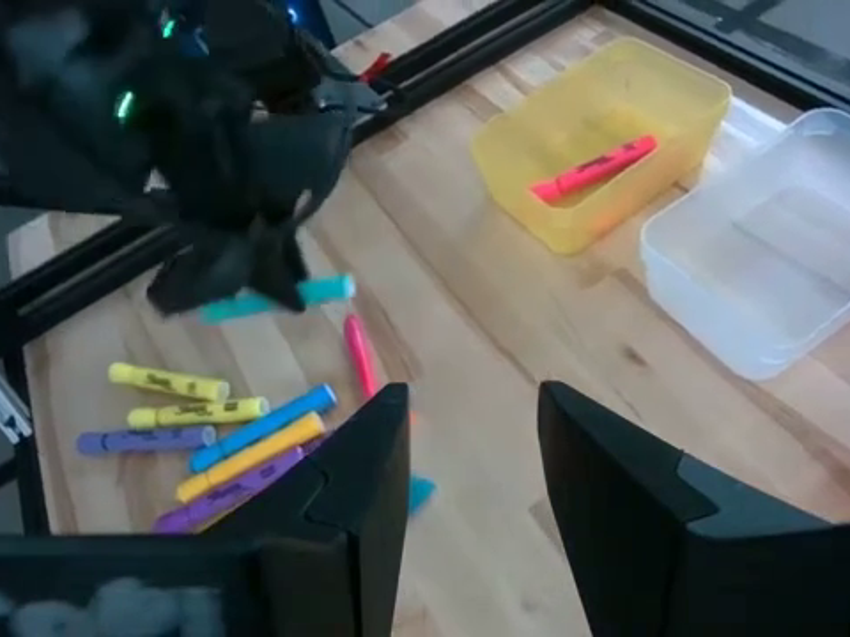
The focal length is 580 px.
If I poke the left side of the red marker at column 581, row 179, as seen in the image, does it move closer to the purple marker at column 172, row 439?
(A) no (B) yes
(A) no
If the purple marker at column 172, row 439 slides left in the image, does the sideways gap between it and the red marker at column 581, row 179 get smaller?
(A) yes (B) no
(B) no
For a loop over y counting down from height-1 in top-left-origin pixel coordinates, which is reached first, the red marker at column 581, row 179 or the purple marker at column 172, row 439?
(A) the red marker (B) the purple marker
(B) the purple marker
